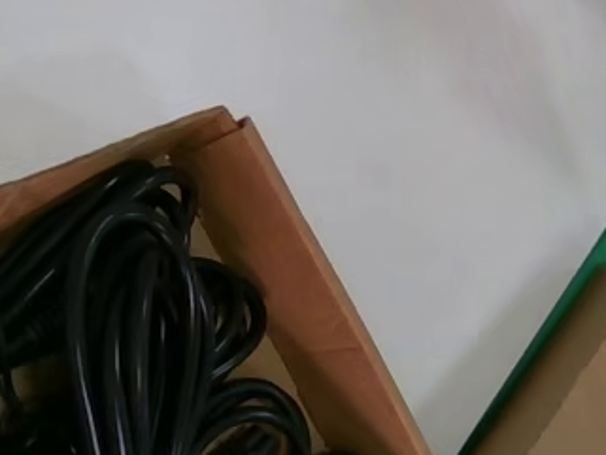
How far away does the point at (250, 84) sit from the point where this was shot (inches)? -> 13.8
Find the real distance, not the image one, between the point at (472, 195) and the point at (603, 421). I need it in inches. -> 7.3
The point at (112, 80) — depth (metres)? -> 0.301
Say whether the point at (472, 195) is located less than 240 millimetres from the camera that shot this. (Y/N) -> N.
